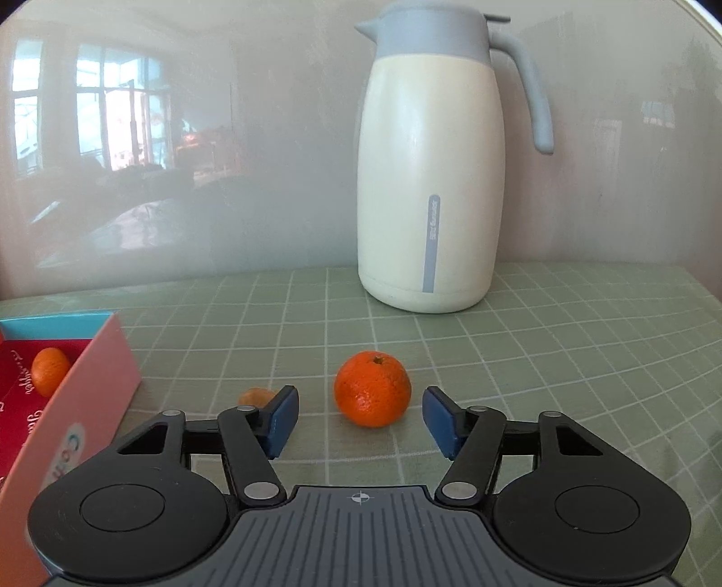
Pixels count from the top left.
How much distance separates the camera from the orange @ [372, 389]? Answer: Roughly 0.168 metres
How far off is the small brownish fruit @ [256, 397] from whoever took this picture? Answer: Roughly 0.169 metres
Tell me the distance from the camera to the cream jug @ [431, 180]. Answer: Roughly 0.229 metres
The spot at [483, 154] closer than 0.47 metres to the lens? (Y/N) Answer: Y
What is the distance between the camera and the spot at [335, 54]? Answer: Roughly 0.282 metres
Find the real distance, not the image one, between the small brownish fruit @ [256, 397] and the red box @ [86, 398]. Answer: Roughly 0.104 metres
